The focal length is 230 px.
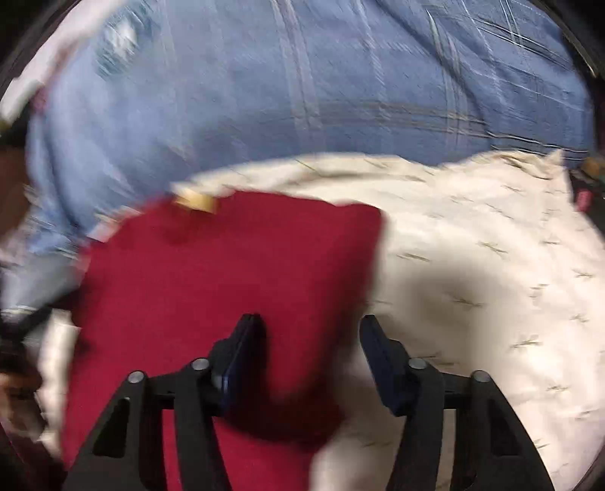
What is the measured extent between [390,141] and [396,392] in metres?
0.221

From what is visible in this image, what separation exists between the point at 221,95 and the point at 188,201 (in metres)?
0.129

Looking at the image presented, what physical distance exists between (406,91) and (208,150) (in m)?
0.225

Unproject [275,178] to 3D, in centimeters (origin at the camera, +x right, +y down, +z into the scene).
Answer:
(-3.3, -8.3, 23.4)

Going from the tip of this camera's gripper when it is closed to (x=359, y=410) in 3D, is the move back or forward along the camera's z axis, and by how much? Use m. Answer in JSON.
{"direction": "back", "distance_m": 0.024}

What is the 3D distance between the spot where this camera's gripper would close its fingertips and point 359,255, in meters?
0.059

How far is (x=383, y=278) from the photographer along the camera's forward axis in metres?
0.152

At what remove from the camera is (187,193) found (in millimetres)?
252

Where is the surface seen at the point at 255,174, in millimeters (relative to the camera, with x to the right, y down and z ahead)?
(-56, -91, 240)

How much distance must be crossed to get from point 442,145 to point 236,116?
221 mm

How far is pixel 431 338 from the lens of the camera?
0.120 m

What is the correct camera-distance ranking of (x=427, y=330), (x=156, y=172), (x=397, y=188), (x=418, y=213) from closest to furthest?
(x=427, y=330) → (x=418, y=213) → (x=397, y=188) → (x=156, y=172)

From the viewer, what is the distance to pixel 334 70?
16.9cm

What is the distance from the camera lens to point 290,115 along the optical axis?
0.204m

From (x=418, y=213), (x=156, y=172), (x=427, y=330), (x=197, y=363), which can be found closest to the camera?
(x=197, y=363)

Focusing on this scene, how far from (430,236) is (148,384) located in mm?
194

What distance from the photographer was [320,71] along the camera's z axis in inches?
6.77

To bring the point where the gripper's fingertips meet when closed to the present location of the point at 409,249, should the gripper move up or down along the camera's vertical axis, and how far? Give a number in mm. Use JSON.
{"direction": "up", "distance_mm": 42}

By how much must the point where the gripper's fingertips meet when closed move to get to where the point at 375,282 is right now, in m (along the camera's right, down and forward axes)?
(0.046, -0.020, 0.023)

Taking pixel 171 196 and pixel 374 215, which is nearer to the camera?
pixel 374 215

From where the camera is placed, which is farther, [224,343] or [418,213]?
[418,213]

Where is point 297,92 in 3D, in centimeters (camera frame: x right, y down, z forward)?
(-0.9, -16.3, 18.9)

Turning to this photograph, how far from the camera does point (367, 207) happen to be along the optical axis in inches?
7.32

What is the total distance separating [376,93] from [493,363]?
0.242 metres

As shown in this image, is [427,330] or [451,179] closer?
[427,330]

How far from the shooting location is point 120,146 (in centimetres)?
23.1

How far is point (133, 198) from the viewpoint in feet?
0.929
